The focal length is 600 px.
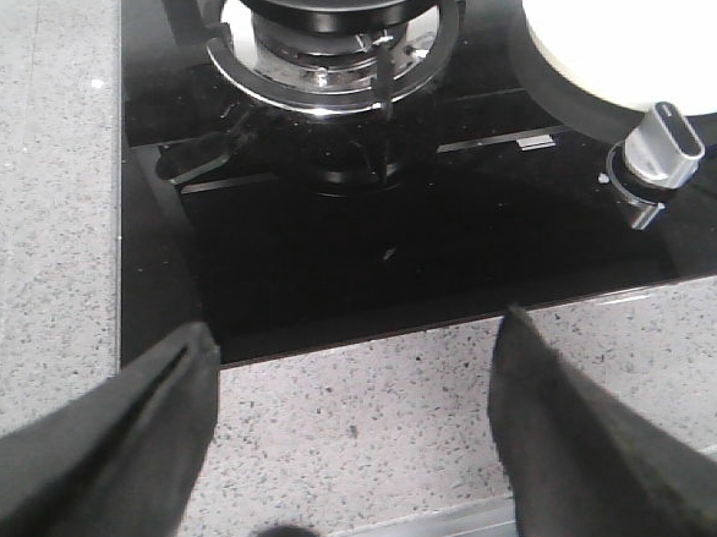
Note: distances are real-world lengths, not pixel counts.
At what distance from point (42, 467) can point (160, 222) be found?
0.293 meters

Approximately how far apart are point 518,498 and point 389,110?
307 millimetres

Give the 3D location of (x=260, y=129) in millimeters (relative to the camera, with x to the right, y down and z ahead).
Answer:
(-62, -88, 377)

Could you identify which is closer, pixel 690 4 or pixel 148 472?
pixel 148 472

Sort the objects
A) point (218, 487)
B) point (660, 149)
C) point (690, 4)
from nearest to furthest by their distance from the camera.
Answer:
point (218, 487), point (660, 149), point (690, 4)

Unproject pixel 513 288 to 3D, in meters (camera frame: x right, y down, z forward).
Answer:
(0.083, 0.010, 0.323)

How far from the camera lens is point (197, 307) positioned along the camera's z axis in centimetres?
31.9

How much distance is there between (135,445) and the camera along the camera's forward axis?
81mm

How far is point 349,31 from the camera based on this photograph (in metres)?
0.323

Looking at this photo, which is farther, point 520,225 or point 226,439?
point 520,225

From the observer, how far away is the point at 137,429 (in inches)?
3.23

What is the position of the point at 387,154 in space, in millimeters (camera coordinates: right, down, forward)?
(18, -70, 367)

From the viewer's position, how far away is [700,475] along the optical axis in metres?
0.069

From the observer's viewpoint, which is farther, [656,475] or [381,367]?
[381,367]

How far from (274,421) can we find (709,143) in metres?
0.308

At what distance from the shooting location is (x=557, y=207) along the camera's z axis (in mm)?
347

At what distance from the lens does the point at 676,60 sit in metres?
0.390

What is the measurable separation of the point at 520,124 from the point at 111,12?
0.997 ft

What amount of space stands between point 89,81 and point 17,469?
0.391m

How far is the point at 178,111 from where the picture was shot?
38.5cm

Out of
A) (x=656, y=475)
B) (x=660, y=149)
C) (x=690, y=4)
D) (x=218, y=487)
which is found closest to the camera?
(x=656, y=475)

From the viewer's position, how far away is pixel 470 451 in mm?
285

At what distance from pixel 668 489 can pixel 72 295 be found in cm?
31.8
